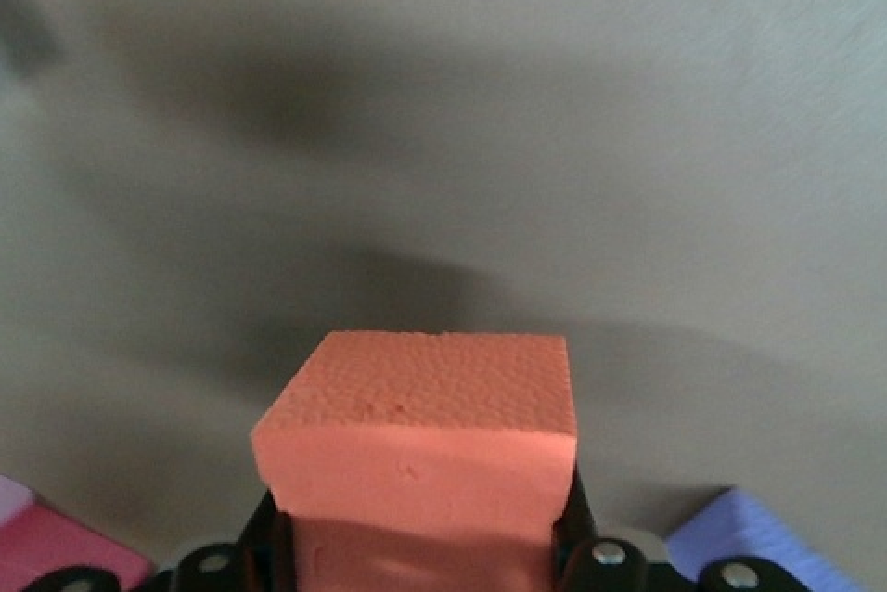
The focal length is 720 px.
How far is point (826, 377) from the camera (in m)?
0.227
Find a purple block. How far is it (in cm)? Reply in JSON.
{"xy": [735, 526], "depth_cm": 22.5}
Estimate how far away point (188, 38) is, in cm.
24.6
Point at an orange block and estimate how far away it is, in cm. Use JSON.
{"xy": [418, 453], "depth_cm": 12.7}
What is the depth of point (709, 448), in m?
0.240
